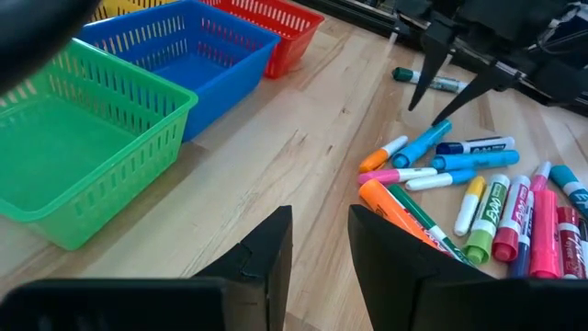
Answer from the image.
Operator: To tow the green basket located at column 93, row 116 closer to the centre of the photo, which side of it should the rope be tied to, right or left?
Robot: Right.
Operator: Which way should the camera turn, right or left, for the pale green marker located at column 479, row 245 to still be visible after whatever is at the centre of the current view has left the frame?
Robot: Right.
